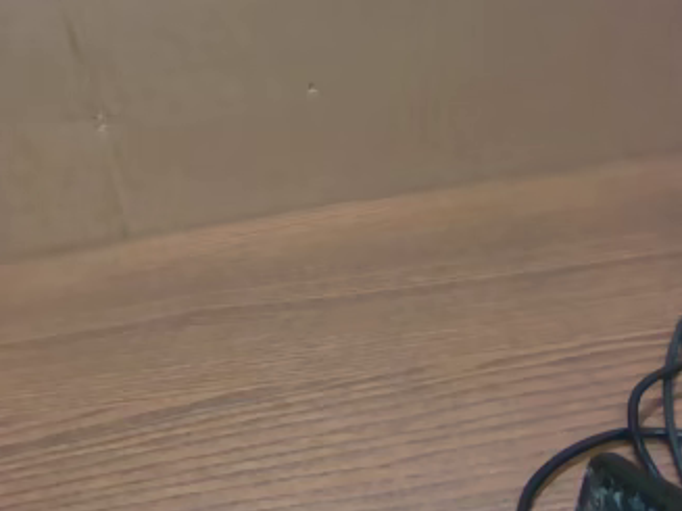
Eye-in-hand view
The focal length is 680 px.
distance camera the brown cardboard wall @ [215, 32]
Use centimeters. A rough figure will do. Just the number.
Answer:
56
distance camera the surface at [574, 174]
Use centimeters. A rough figure will do. Just the number.
Answer:
63
distance camera the surface at [282, 96]
Use centimeters. A rough figure will do. Just the number.
Answer:
59
distance camera the surface at [136, 242]
Use centimeters. A rough figure will do. Just the number.
Answer:
63
distance camera the surface at [165, 343]
Use centimeters. A rough figure will do. Just the number.
Answer:
47
distance camera the surface at [115, 424]
Use centimeters. A rough figure will do. Just the number.
Answer:
40
What depth would a depth sensor at the camera report for the surface at [482, 69]? Use centimeters. A rough figure will do. Just the number.
Answer:
60
Quick one: depth of the surface at [220, 432]? Use centimeters. A rough figure will do. Just the number.
Answer:
38
